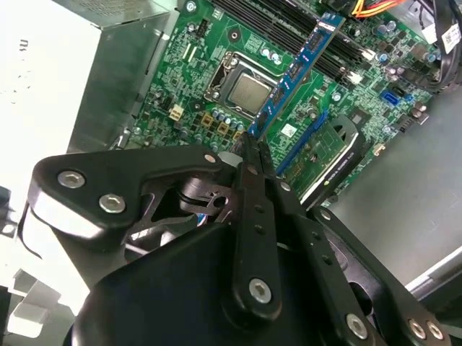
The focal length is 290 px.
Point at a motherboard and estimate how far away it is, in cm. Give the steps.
Pixel: (232, 50)
Edge pixels: (165, 49), (407, 129)
Apparent size = √((407 - 165)² + (129 - 49)²) = 255 px
Physical size ≈ 25.0 cm
Depth = focal length × physical size / apparent size = 290 × 25.0 / 255 = 28.4 cm
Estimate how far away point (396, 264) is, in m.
0.24
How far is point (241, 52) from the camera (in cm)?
26.1
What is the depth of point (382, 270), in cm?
10.3
